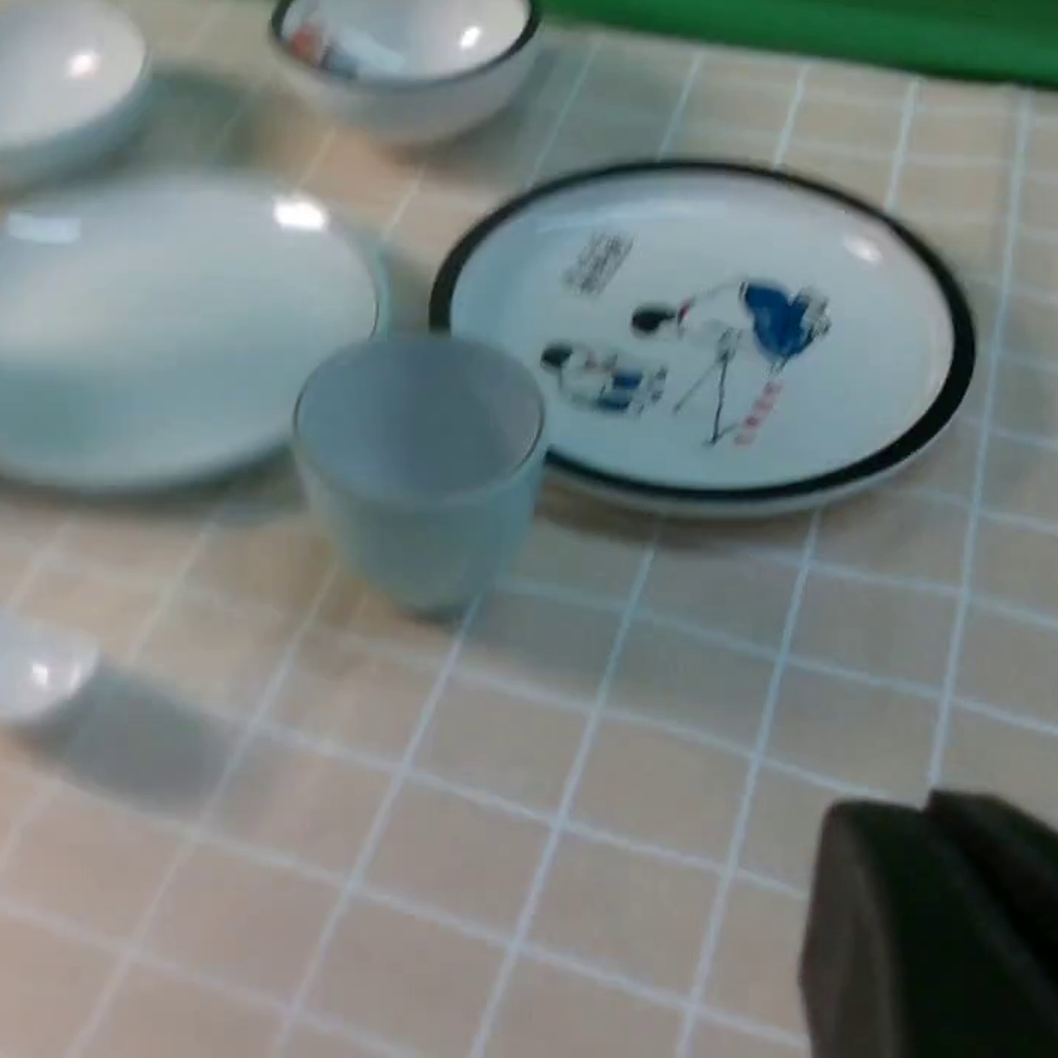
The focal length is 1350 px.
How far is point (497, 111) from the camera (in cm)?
56.8
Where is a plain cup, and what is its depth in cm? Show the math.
Position in the image: (421, 403)
Edges: (420, 335), (420, 612)
Size in the image = 612 - 335 = 277 px
Real size: about 8.4 cm
Distance = focal length * real size / size in the image = 1350 * 8.4 / 277 = 40.9 cm
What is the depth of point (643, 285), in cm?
52.4
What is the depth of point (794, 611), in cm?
42.8
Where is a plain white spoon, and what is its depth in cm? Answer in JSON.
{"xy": [23, 667], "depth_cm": 42.1}
